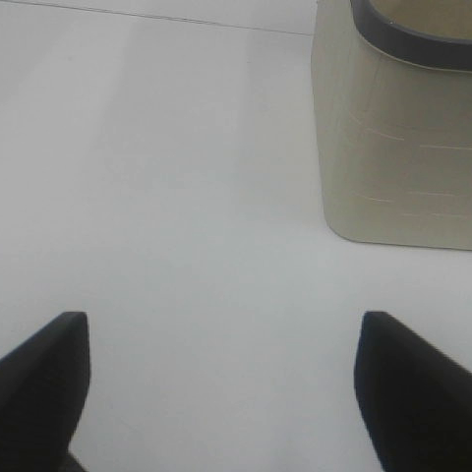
With respect to the gripper tips, the lateral displacement of the beige basket near 420,147 is 138 millimeters to the right.
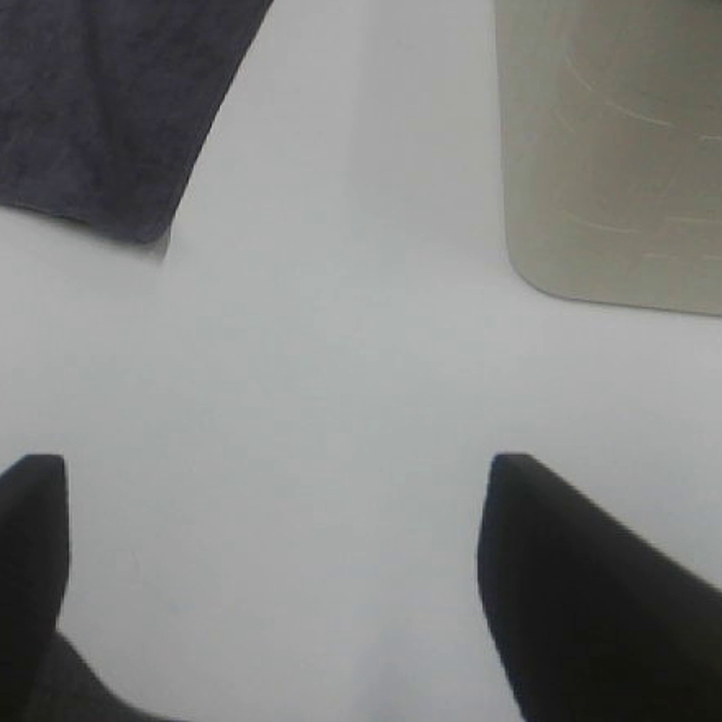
With respect to the gripper tips, the lateral displacement of the beige basket near 644,164 is 150 millimeters to the right.
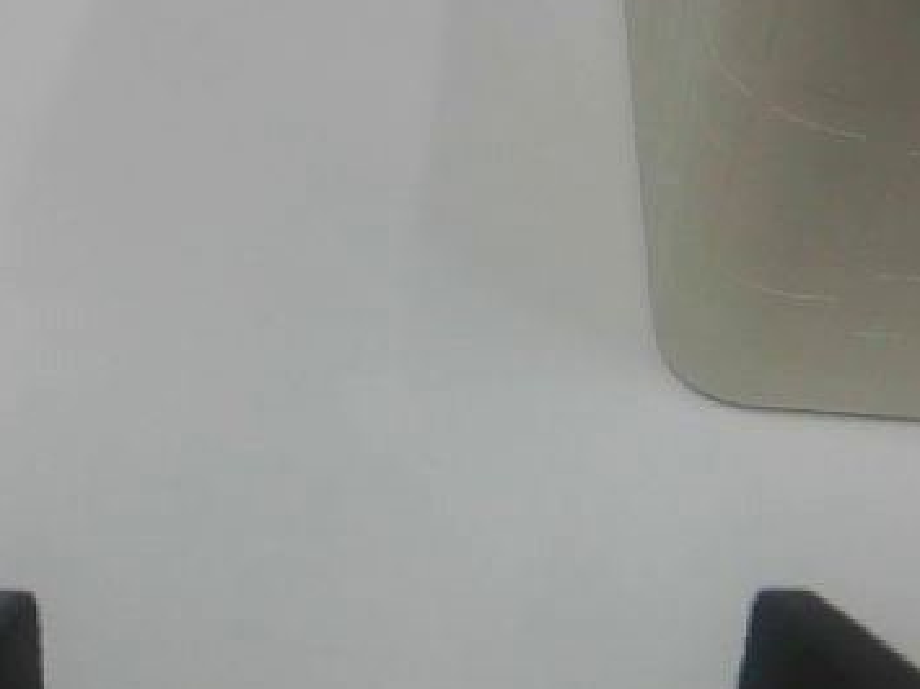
With respect to the gripper tips, the lateral displacement of the beige bin near 908,159 is 138 millimeters to the right.
